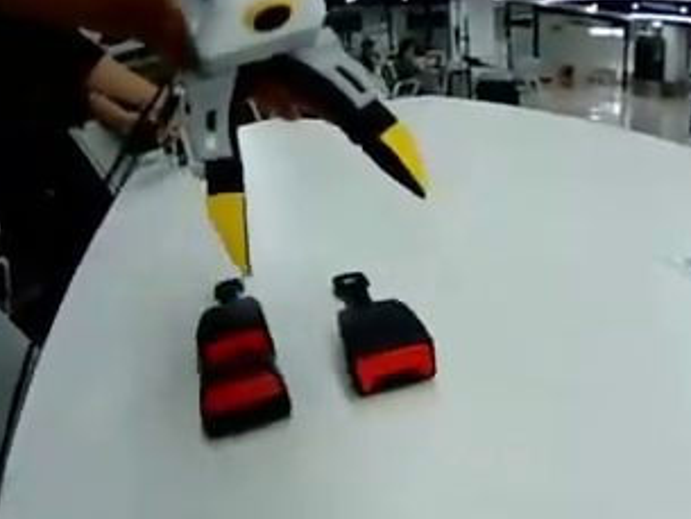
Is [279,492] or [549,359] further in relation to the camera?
[549,359]

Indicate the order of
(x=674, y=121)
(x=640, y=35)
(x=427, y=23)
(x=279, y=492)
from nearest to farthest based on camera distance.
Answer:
(x=279, y=492), (x=674, y=121), (x=640, y=35), (x=427, y=23)

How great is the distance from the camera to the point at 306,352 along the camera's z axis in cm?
32.2

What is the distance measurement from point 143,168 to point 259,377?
1.17 meters

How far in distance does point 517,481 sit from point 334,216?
1.385 ft

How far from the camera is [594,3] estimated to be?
523.6 centimetres

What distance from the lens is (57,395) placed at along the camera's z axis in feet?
1.05

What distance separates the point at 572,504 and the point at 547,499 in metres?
0.01

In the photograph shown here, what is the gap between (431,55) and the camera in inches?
230.31

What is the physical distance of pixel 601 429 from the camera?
0.702ft

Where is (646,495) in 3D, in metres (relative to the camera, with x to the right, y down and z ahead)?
(0.139, 0.106, 0.170)

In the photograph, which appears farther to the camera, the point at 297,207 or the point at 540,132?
the point at 540,132

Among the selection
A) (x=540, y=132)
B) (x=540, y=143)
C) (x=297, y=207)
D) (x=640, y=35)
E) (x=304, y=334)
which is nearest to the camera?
(x=304, y=334)

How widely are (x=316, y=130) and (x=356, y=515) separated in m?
1.19

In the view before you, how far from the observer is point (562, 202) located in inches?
21.40

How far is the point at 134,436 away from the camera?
0.27 meters

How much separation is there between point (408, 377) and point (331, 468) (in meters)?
0.07

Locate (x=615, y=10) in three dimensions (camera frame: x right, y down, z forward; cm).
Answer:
(336.4, -357.3, 508.7)

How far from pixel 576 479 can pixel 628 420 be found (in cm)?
5.6

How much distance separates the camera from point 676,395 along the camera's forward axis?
224mm

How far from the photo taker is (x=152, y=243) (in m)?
0.61

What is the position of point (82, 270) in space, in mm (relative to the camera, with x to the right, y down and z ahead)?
(-352, 0, 572)

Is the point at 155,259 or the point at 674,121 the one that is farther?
the point at 674,121
